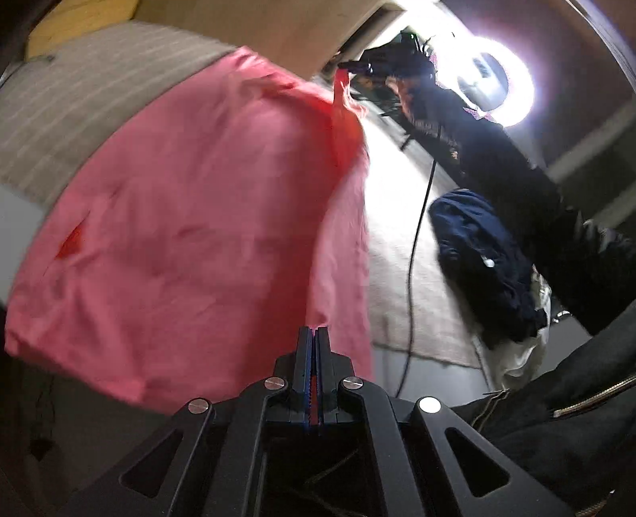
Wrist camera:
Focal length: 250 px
Distance of the point at (226, 378) from the lens?
~122 mm

Need depth of the point at (237, 362) from the camera.
~131 mm

What's the depth to the point at (464, 318)?
~377 mm

